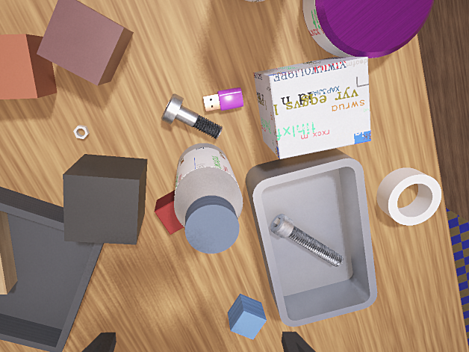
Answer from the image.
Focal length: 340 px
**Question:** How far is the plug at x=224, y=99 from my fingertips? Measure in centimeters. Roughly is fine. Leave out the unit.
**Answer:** 18

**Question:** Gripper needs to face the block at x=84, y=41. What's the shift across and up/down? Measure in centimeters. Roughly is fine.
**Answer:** left: 7 and up: 10

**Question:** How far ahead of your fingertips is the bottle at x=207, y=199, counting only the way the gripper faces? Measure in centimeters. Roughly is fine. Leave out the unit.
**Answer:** 8

